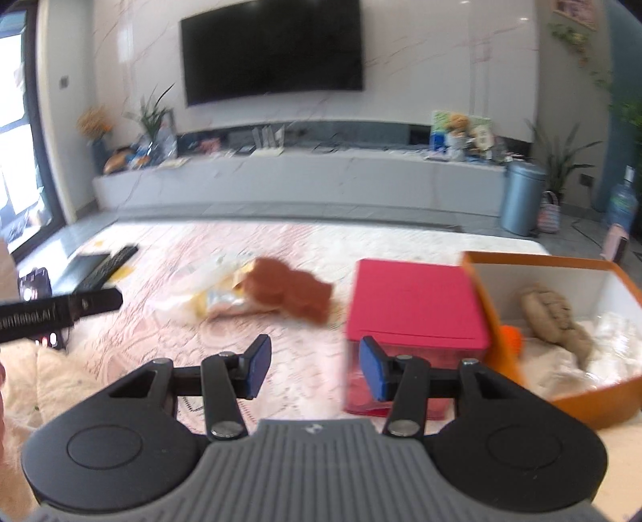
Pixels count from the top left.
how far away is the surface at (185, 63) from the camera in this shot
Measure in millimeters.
1520 millimeters.

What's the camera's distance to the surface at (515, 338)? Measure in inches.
11.1 inches.

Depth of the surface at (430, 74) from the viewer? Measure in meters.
1.450 meters.

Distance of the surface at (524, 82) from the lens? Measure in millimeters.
1300 millimeters.

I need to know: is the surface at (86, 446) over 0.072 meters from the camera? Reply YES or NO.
NO.

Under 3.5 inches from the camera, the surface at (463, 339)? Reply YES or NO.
NO.

